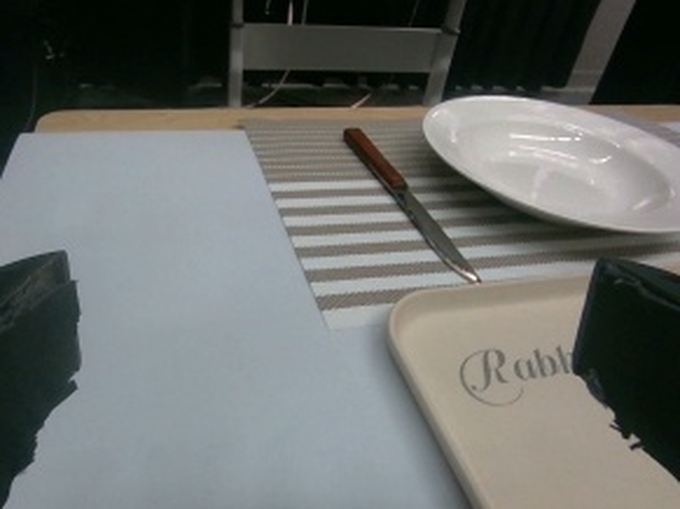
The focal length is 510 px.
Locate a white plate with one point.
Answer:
[576,159]

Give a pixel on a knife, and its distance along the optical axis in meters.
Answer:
(410, 204), 0.368 meters

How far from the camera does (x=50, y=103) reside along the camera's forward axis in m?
1.385

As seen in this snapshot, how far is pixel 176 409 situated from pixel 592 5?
110.71 inches

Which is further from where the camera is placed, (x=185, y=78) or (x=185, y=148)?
(x=185, y=78)

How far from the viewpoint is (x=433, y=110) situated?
43.3 cm

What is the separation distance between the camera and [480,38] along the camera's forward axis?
238.9 cm

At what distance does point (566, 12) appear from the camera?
2.435 metres

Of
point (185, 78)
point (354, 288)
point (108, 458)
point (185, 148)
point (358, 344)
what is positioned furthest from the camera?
point (185, 78)

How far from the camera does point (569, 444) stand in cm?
22.9

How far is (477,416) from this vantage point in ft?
0.761

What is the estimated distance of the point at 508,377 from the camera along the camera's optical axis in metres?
0.254

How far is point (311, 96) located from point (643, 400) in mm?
2203

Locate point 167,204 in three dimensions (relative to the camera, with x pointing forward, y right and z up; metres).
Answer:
(0.331, -0.117, 0.034)

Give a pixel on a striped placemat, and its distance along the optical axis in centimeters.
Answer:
[344,229], 33.8 centimeters

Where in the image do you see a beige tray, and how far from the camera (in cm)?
(505, 440), 22.5 cm

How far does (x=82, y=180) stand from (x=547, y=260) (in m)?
0.319

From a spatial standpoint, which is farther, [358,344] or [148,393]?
[358,344]

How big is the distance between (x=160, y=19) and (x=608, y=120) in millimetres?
1513

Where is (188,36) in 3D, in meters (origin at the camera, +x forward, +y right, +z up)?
(1.583, -0.489, 0.704)

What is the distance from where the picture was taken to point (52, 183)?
0.331m
